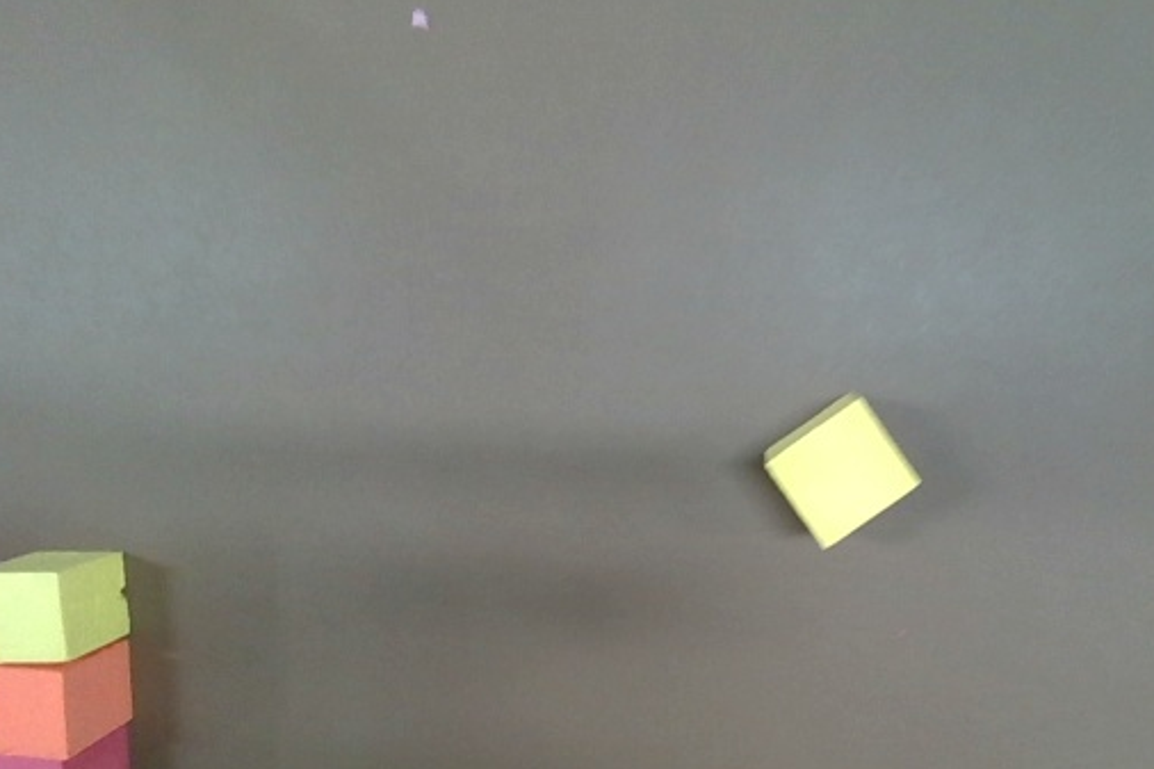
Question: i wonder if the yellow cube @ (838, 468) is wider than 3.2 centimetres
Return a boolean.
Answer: True

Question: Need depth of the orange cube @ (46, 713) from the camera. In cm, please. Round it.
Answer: 55

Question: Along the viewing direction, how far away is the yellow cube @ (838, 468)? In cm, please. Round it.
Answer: 50

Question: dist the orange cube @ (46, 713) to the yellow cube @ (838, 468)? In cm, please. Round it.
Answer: 52

